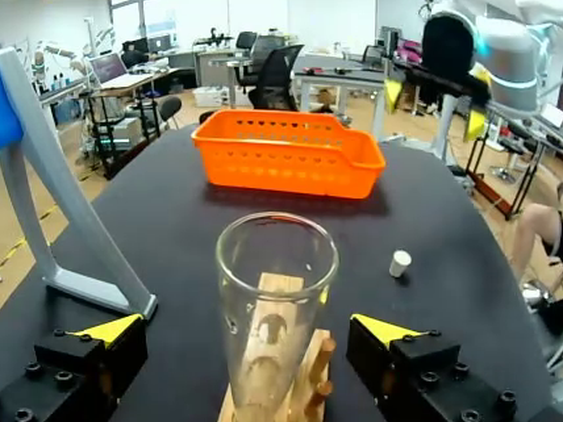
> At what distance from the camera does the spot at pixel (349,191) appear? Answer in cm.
Around 42.2 cm.
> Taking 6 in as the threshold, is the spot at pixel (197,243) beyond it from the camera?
yes
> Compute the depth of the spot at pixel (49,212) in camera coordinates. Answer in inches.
Roughly 61.4 in.
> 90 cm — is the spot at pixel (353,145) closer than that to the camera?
yes
